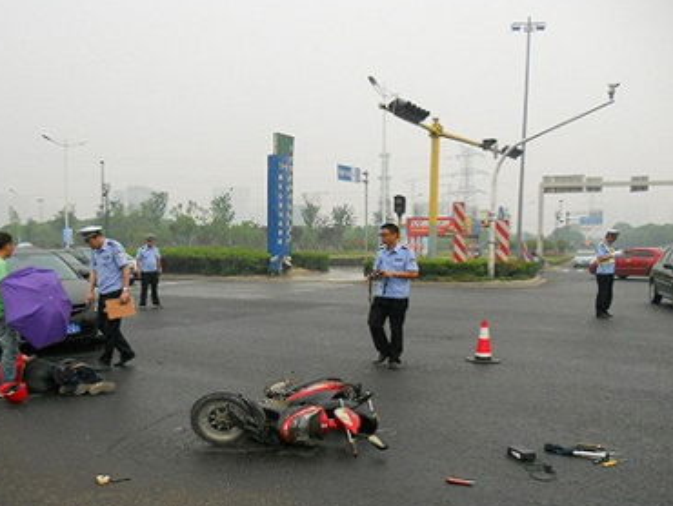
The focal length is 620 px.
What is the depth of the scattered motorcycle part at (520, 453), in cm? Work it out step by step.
Endpoints: (506, 451), (537, 459)
True size ~ 23.4 cm
Size in pixels = sqrt((537 - 506)**2 + (459 - 451)**2) = 32 px
Depth = focal length * true size / size in pixels = 620 * 23.4 / 32 = 453.4 cm
